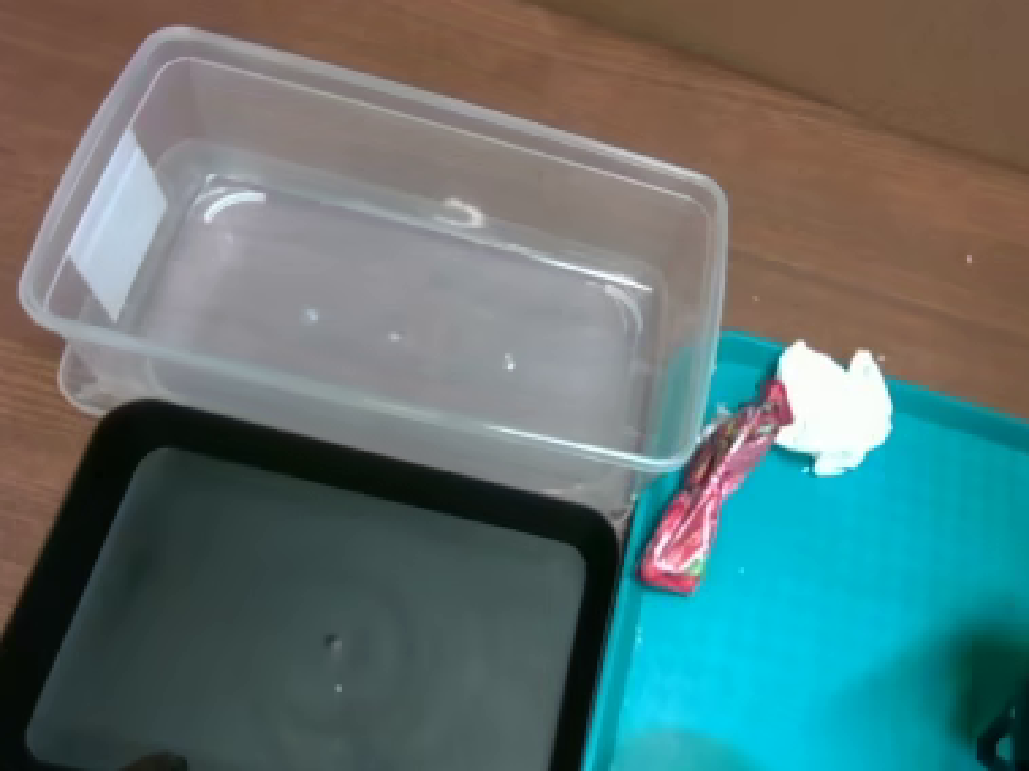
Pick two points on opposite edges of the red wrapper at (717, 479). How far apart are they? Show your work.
True span ≈ 14.1 cm
Opposite edges: (658, 586), (774, 381)
Span in the image = √((774 - 658)² + (586 - 381)²) = 236 px
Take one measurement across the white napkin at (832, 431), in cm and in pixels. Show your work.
True span ≈ 6.9 cm
Opposite edges: (831, 474), (835, 363)
Span in the image = √((835 - 831)² + (474 - 363)²) = 111 px
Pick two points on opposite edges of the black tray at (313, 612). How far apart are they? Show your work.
True span ≈ 27.1 cm
Opposite edges: (30, 579), (589, 691)
Span in the image = √((589 - 30)² + (691 - 579)²) = 570 px
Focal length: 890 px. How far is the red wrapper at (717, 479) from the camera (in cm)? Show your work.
Depth = focal length · true span / span in the image = 890 · 14.1 / 236 = 53.2 cm
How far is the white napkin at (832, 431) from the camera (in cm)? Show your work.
Depth = focal length · true span / span in the image = 890 · 6.9 / 111 = 55.3 cm
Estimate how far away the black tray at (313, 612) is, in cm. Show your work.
Depth = focal length · true span / span in the image = 890 · 27.1 / 570 = 42.3 cm
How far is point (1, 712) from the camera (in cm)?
39.0
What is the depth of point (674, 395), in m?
0.475
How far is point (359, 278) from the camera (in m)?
0.530
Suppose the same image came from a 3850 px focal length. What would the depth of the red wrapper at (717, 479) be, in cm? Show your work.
Depth = focal length · true span / span in the image = 3850 · 14.1 / 236 = 230.0 cm
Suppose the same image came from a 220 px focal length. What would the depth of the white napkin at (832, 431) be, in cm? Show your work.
Depth = focal length · true span / span in the image = 220 · 6.9 / 111 = 13.7 cm
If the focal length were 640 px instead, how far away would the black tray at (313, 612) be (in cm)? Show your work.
Depth = focal length · true span / span in the image = 640 · 27.1 / 570 = 30.4 cm
